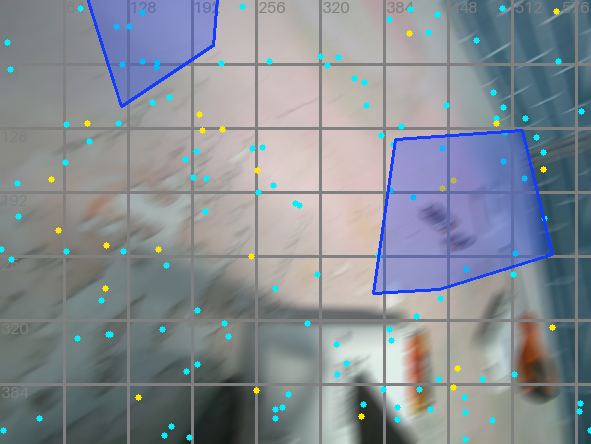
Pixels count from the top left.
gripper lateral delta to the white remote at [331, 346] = 1.8 centimetres right.
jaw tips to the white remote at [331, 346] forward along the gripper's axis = 1.9 centimetres.
